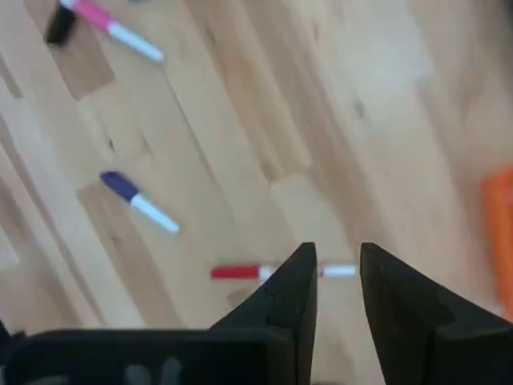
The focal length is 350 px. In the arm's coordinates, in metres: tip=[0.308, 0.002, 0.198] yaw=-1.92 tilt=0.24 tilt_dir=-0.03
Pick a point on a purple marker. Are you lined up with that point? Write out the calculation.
Purple marker: pixel (114, 180)
Where the gripper would land: (335, 184)
Offset right in the picture ≈ -0.206 m
Offset up in the picture ≈ 0.004 m
Picture right, in the arm's axes = (cos(yaw), sin(yaw)) = (cos(-1.92), sin(-1.92)) = (-0.342, -0.940)
Picture up, in the arm's axes = (-sin(yaw), cos(yaw)) = (0.940, -0.342)
Move = offset right × picture right + offset up × picture up = -0.206 × (-0.342, -0.940) + 0.004 × (0.940, -0.342) = (0.074, 0.192) m
Target = tip + move = (0.308, 0.002) + (0.074, 0.192) = (0.382, 0.194) m
Length of the move = √(0.074² + 0.192²) = 0.206 m
Lined up (within 0.02 m)? 0.206 ≥ 0.02, so no
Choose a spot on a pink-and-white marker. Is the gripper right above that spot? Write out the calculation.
Pink-and-white marker: pixel (143, 46)
Where the gripper would land: (335, 184)
Offset right in the picture ≈ -0.169 m
Offset up in the picture ≈ 0.122 m
Picture right, in the arm's axes = (cos(yaw), sin(yaw)) = (cos(-1.92), sin(-1.92)) = (-0.342, -0.940)
Picture up, in the arm's axes = (-sin(yaw), cos(yaw)) = (0.940, -0.342)
Move = offset right × picture right + offset up × picture up = -0.169 × (-0.342, -0.940) + 0.122 × (0.940, -0.342) = (0.172, 0.117) m
Target = tip + move = (0.308, 0.002) + (0.172, 0.117) = (0.480, 0.119) m
Length of the move = √(0.172² + 0.117²) = 0.208 m
Lined up (within 0.02 m)? 0.208 ≥ 0.02, so no
